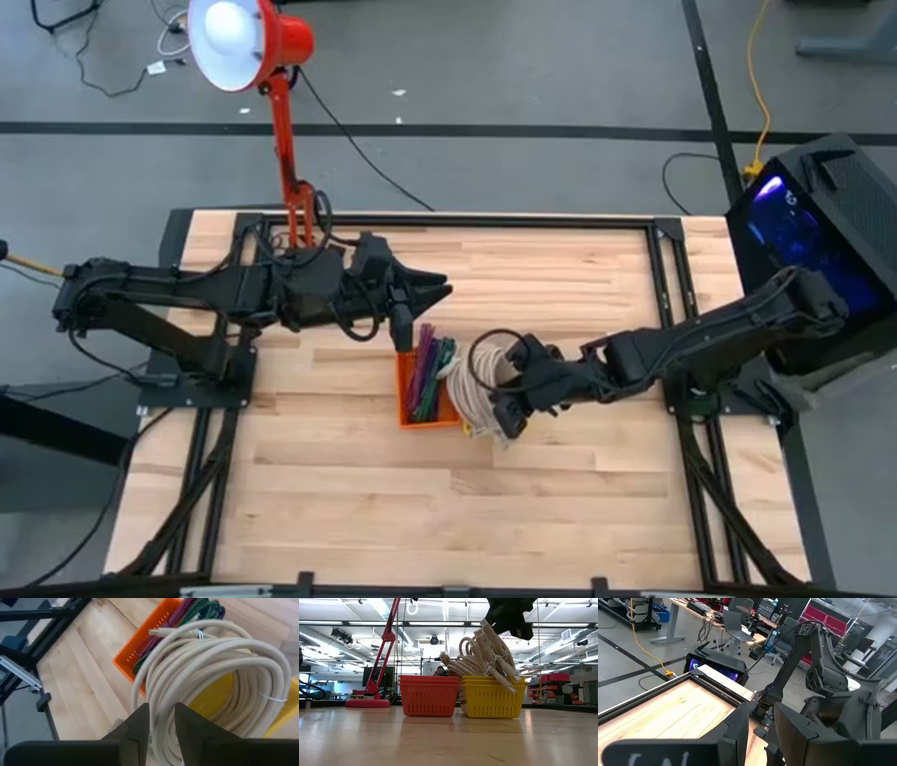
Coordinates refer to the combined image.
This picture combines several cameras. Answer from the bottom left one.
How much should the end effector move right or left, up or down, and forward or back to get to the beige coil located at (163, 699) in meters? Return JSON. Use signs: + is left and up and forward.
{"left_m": 0.000, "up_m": 0.006, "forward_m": 0.002}
